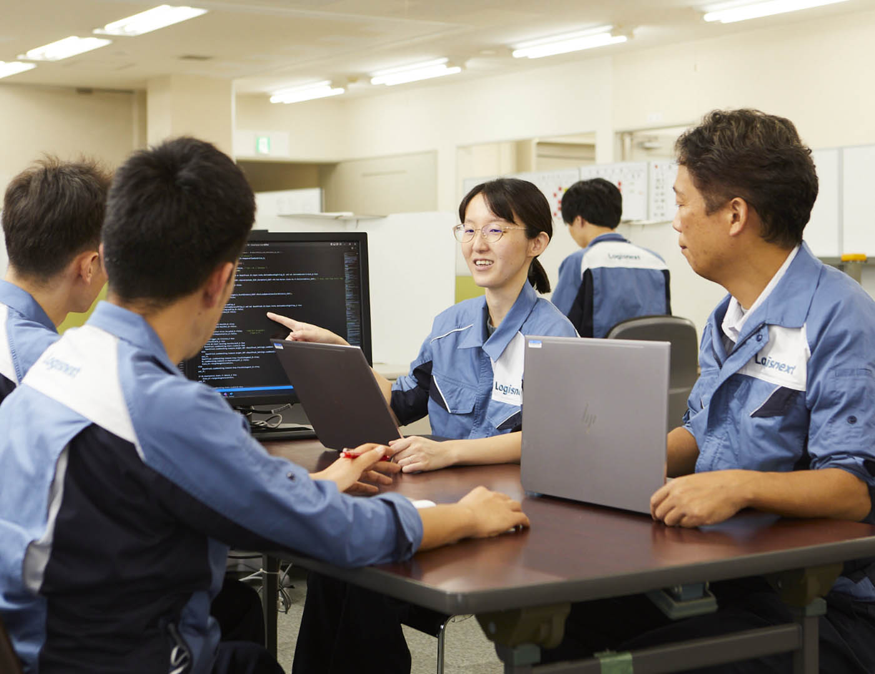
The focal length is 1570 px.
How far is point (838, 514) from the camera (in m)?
2.409
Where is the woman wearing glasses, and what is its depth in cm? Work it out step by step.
Position in the image: (475, 336)
Edge pixels: (428, 469), (530, 183)
Size in pixels = sqrt((530 - 428)^2 + (469 - 183)^2) = 304 px
Real size ≈ 59.4 cm
Depth = focal length * real size / size in pixels = 1570 * 59.4 / 304 = 306.8 cm
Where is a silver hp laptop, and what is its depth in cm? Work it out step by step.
Position in the image: (595, 419)
Edge pixels: (588, 340), (602, 504)
Size in pixels = sqrt((602 - 588)^2 + (504 - 340)^2) = 165 px
Real size ≈ 25.3 cm
Depth = focal length * real size / size in pixels = 1570 * 25.3 / 165 = 240.7 cm
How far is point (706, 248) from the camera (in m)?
2.595
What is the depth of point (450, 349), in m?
3.081
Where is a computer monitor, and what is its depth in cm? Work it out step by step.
Position in the image: (291, 294)
Edge pixels: (213, 386), (360, 233)
Size in pixels = sqrt((360 - 213)^2 + (386 - 233)^2) = 212 px
Real size ≈ 43.2 cm
Depth = focal length * real size / size in pixels = 1570 * 43.2 / 212 = 319.9 cm
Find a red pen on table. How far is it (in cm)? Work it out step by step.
Position in the image: (358, 455)
Edge pixels: (340, 454), (391, 458)
Size in pixels = sqrt((391 - 340)^2 + (458 - 454)^2) = 51 px
Real size ≈ 8.1 cm
Depth = focal length * real size / size in pixels = 1570 * 8.1 / 51 = 249.4 cm
